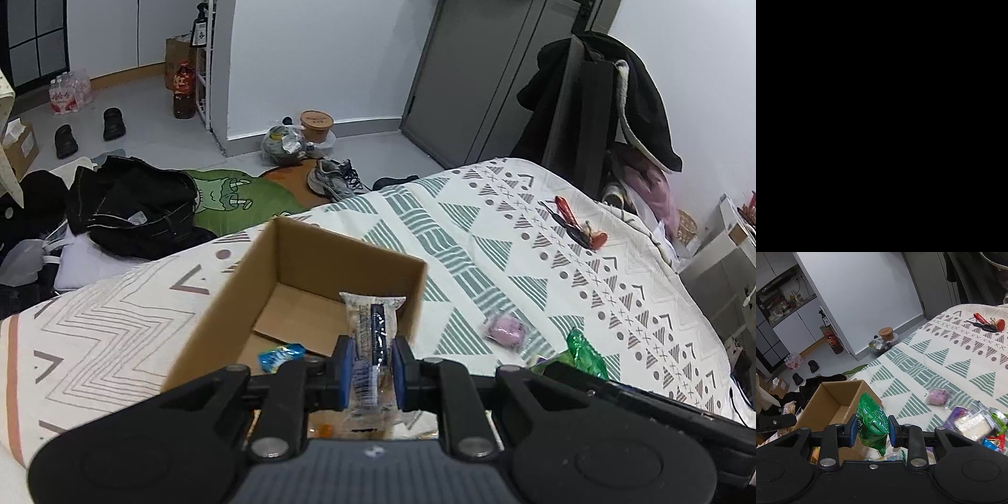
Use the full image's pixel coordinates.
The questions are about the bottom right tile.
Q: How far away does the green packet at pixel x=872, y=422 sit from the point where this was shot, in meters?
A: 0.126 m
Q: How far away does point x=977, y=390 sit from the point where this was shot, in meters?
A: 0.298 m
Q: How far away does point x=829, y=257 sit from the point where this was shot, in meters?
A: 0.969 m
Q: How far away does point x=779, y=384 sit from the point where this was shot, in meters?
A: 1.590 m
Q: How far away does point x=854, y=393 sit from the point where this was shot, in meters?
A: 0.367 m
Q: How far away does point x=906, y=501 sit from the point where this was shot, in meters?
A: 0.036 m
